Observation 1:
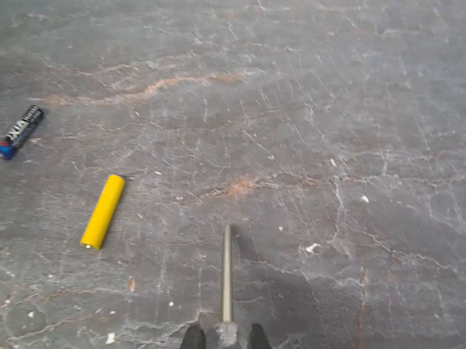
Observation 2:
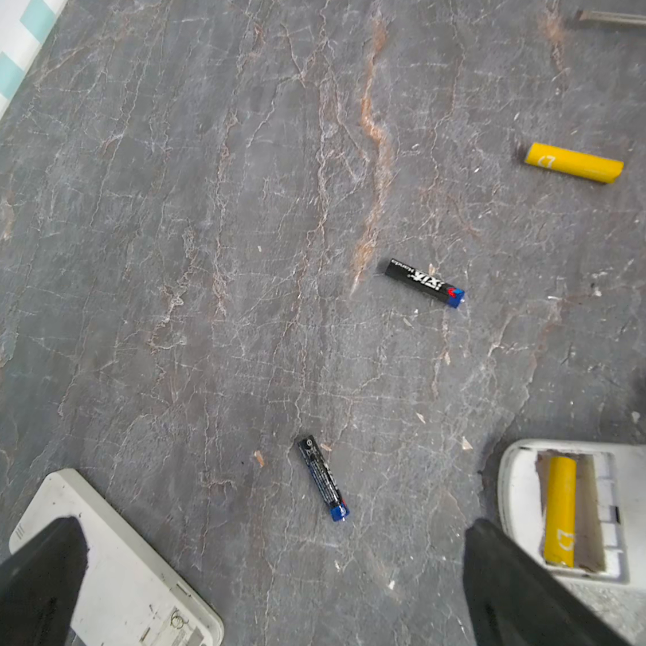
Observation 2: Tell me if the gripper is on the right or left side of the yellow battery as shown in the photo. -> left
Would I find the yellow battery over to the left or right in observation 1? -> left
